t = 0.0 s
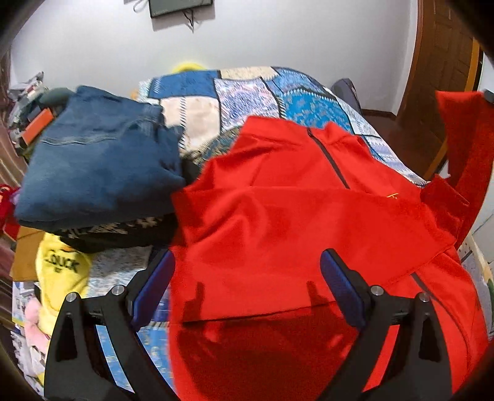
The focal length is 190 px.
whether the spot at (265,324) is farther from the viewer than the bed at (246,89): No
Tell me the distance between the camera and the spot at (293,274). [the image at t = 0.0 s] 176 mm
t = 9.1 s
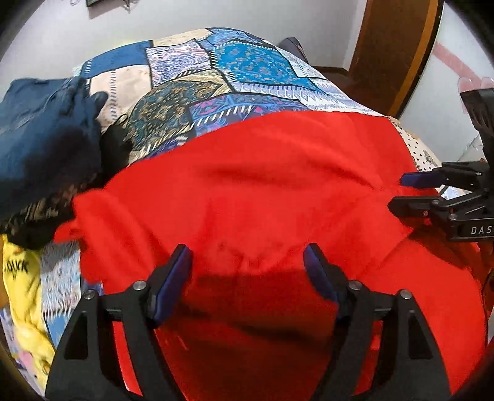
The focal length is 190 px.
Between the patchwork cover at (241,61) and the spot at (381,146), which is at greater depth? The patchwork cover at (241,61)
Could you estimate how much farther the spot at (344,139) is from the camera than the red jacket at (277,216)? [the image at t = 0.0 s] 88 mm
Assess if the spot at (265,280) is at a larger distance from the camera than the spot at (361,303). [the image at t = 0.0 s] Yes
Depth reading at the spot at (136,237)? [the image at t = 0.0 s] 256 mm
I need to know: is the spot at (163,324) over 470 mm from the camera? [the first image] No
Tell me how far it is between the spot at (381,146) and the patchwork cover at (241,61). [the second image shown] 365 mm
